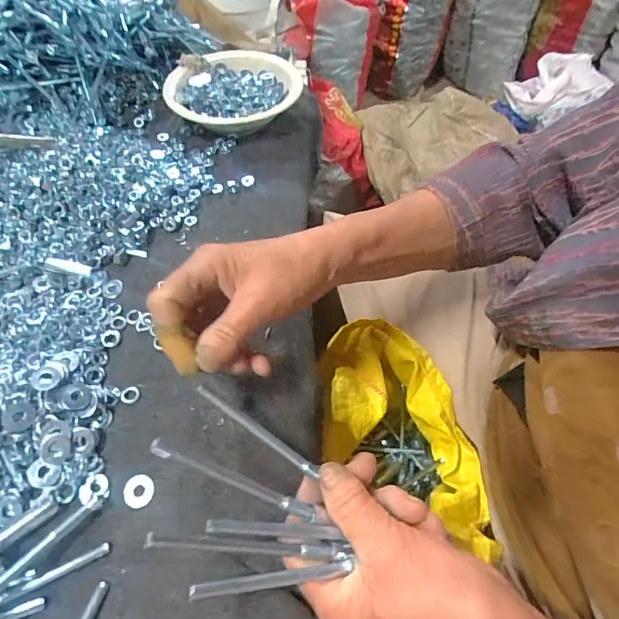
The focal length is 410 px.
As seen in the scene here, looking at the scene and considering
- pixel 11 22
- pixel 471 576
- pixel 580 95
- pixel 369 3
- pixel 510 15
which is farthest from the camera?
pixel 510 15

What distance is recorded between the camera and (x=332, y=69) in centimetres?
101.9

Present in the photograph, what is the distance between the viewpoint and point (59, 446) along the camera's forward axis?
27.0cm

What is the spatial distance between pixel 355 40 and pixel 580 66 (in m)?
0.492

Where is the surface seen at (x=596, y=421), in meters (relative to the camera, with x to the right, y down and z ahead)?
(0.156, 0.060, 0.249)

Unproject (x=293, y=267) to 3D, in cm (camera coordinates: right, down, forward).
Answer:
(-1.1, -2.7, 25.6)

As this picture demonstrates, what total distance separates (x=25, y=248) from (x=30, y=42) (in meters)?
0.320

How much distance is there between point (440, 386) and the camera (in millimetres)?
451

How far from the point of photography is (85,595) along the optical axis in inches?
9.43

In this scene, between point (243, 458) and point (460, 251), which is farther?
point (460, 251)

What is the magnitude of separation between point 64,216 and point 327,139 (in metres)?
0.487

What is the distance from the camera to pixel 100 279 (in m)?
0.362

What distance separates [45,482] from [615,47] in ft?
6.838

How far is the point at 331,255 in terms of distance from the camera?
0.270m

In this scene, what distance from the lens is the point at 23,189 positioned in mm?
378

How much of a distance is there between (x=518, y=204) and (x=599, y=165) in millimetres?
59

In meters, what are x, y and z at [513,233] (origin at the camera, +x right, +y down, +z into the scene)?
(0.160, -0.062, 0.340)

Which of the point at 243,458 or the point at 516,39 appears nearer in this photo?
the point at 243,458

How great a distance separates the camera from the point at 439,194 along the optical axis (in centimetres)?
32.1

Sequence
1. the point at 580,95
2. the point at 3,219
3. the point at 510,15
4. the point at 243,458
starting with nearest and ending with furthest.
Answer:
the point at 243,458, the point at 3,219, the point at 580,95, the point at 510,15

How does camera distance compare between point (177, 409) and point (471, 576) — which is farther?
point (177, 409)

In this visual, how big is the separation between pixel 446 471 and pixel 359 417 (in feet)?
0.388

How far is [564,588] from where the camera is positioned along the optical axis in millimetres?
277
